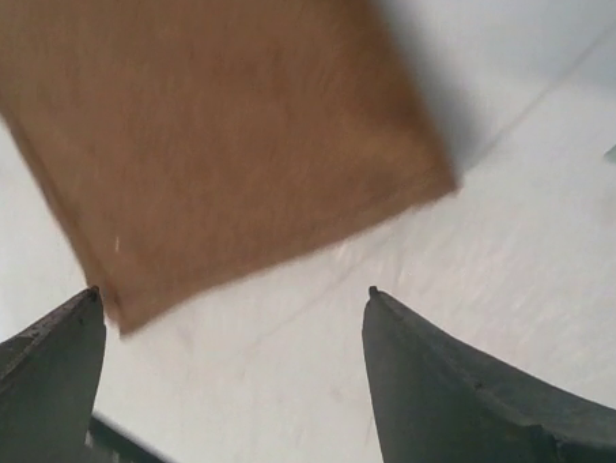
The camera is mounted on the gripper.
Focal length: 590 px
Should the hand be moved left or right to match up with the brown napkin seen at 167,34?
left
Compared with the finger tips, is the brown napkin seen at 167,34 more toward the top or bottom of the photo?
top
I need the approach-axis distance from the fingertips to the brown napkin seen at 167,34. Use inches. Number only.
5.8
